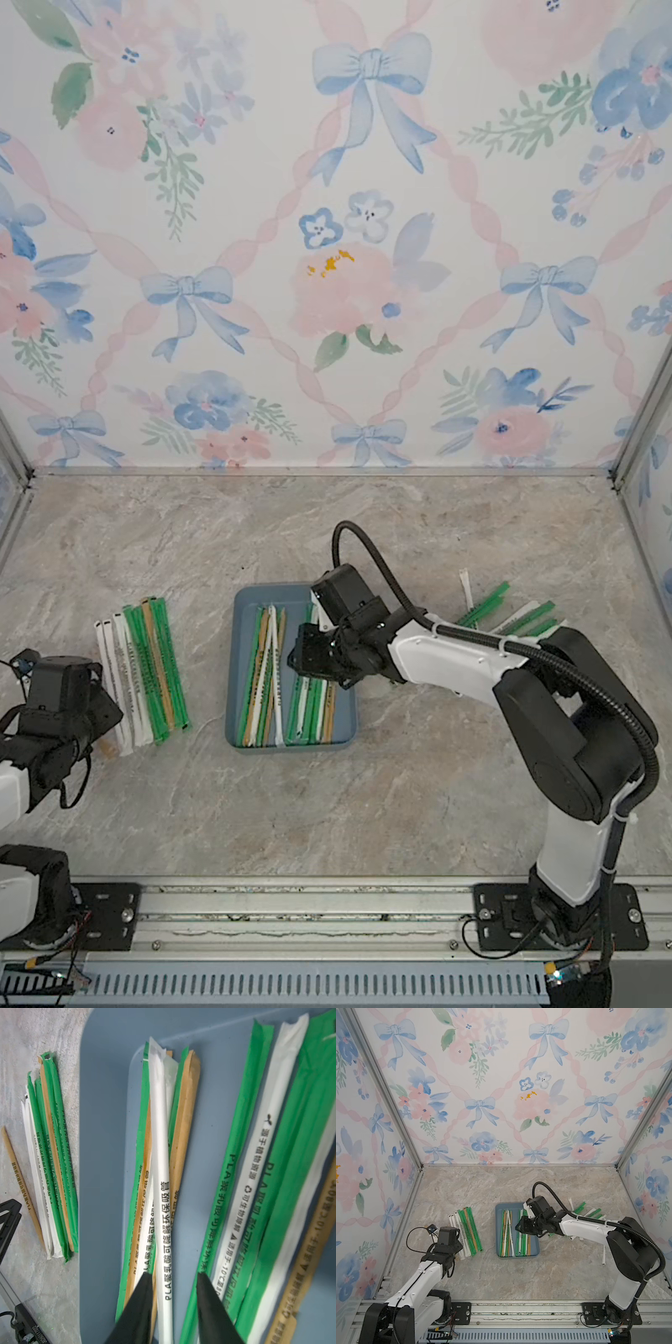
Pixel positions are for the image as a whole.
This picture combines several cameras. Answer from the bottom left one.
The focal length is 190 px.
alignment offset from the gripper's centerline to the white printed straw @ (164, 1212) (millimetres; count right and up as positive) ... [-12, 5]
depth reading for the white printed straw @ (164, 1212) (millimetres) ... 136
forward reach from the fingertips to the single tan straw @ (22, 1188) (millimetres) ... 209
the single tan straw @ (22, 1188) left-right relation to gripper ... left
